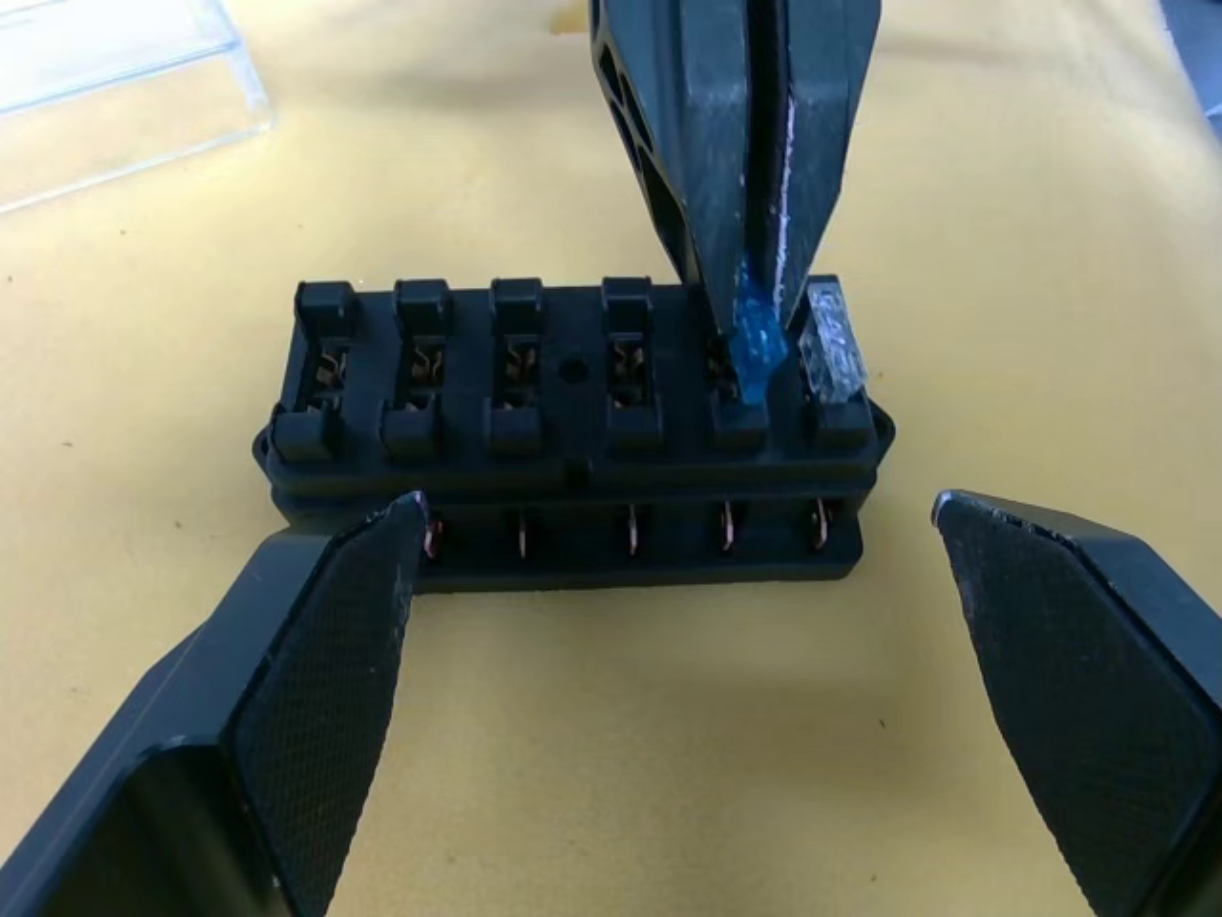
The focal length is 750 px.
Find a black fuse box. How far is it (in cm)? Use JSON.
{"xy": [583, 447], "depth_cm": 10.4}
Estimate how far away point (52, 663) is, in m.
0.113
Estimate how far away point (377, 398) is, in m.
0.109
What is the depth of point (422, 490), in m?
0.105
